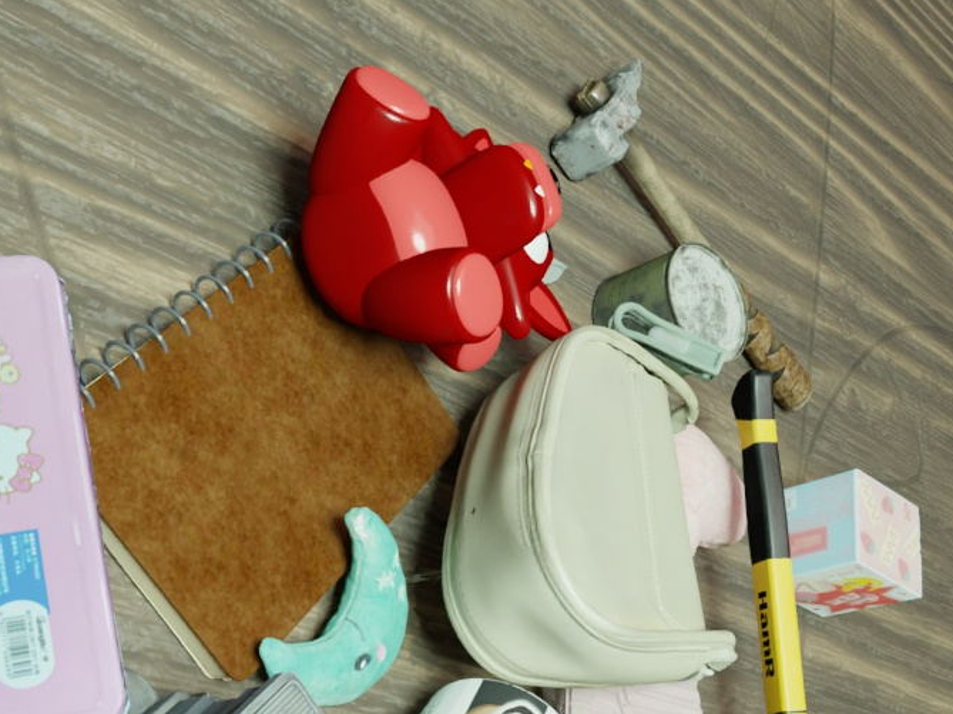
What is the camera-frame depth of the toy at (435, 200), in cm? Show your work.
Edge pixels: (393, 74), (393, 339)
Real size across the line of sight ≈ 15.2 cm
Size in the image = 339 - 74 = 265 px
Focal length ≈ 1310 px
Distance = focal length · real size / size in the image = 1310 · 15.2 / 265 = 75.1 cm
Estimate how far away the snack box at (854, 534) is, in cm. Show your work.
Edge pixels: (852, 469), (852, 611)
Real size across the line of sight ≈ 11.1 cm
Size in the image = 611 - 469 = 142 px
Distance = focal length · real size / size in the image = 1310 · 11.1 / 142 = 102.4 cm
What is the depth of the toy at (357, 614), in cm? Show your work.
Edge pixels: (378, 515), (270, 677)
Real size across the line of sight ≈ 10.2 cm
Size in the image = √((378 - 270)² + (677 - 515)²) = 195 px
Distance = focal length · real size / size in the image = 1310 · 10.2 / 195 = 68.5 cm
